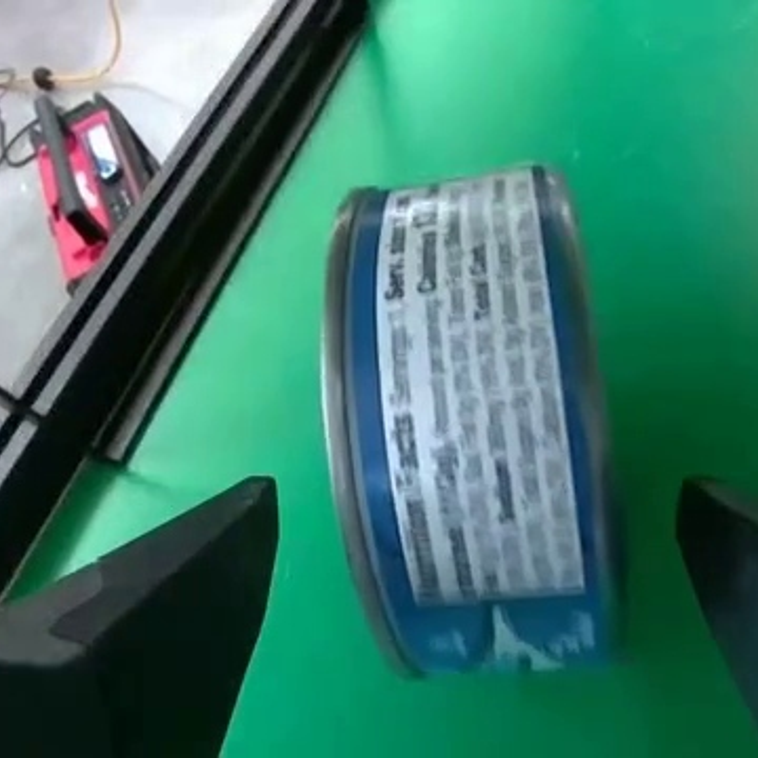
Relative to the camera, the blue-labelled tin sits at a depth of 3.7 inches.
Edge to edge, the blue-labelled tin spans 1.5 inches.
At its longest, the blue-labelled tin measures roughly 3.1 inches.
